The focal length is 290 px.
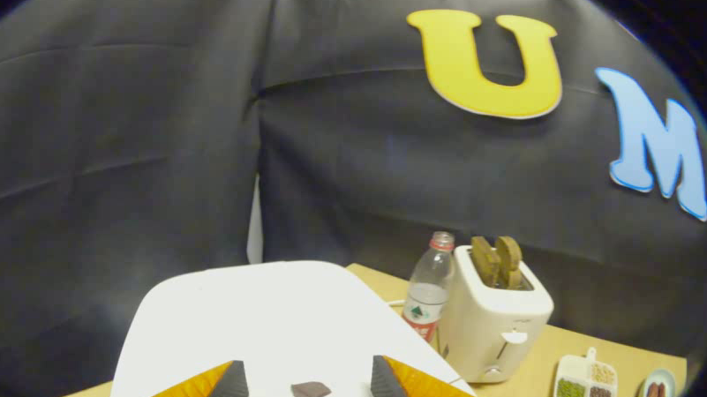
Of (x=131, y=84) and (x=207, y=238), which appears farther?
(x=207, y=238)

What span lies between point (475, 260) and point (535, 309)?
0.510 ft

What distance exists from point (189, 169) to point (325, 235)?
1.156 feet

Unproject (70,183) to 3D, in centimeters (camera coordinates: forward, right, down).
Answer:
(33.4, -52.6, -6.9)

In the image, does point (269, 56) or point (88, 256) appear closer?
point (88, 256)

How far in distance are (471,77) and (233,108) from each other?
1.638 ft

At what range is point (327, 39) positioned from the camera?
0.56 meters

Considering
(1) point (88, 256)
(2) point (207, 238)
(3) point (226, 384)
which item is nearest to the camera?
(3) point (226, 384)

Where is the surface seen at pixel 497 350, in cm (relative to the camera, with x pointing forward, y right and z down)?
(29.6, 20.9, 21.8)

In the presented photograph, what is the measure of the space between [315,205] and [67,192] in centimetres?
55.1

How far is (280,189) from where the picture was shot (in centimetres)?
69.7

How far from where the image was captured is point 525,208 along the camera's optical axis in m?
0.42

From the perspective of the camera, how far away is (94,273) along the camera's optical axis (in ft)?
1.23

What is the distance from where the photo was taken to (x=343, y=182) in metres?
0.60

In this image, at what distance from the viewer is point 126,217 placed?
43.4cm

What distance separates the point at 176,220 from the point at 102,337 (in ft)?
1.25

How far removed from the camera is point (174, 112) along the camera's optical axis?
485mm

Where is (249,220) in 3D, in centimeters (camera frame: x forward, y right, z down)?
(67.8, -26.3, 6.0)

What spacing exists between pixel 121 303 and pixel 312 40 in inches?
32.19

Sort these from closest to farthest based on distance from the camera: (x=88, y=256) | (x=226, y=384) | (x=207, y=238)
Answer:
(x=226, y=384), (x=88, y=256), (x=207, y=238)

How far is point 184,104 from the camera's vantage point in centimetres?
49.7

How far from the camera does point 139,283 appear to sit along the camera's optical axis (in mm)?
456
